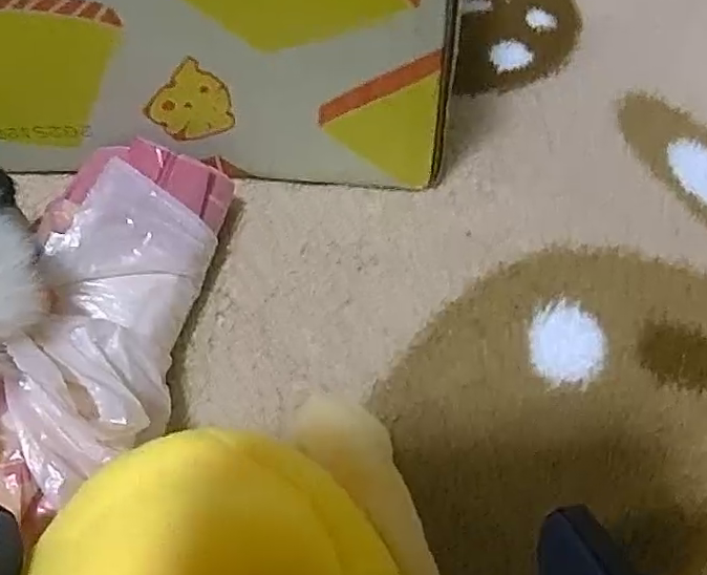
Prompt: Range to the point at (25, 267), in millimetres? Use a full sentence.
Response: From the viewpoint of this photo, the point at (25, 267) is 117 millimetres away.

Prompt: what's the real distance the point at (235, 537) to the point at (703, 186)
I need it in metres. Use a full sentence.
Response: In the real scene, the point at (235, 537) and the point at (703, 186) are separated by 0.170 metres, point to point.

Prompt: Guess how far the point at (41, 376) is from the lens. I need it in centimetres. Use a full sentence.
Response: The distance between the lens and the point at (41, 376) is 11.8 centimetres.

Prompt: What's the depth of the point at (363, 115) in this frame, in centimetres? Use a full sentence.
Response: The point at (363, 115) is at a depth of 15.5 centimetres.

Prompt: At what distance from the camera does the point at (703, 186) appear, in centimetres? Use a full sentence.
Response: The distance from the camera to the point at (703, 186) is 17.7 centimetres.

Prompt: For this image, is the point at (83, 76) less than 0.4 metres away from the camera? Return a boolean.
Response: True

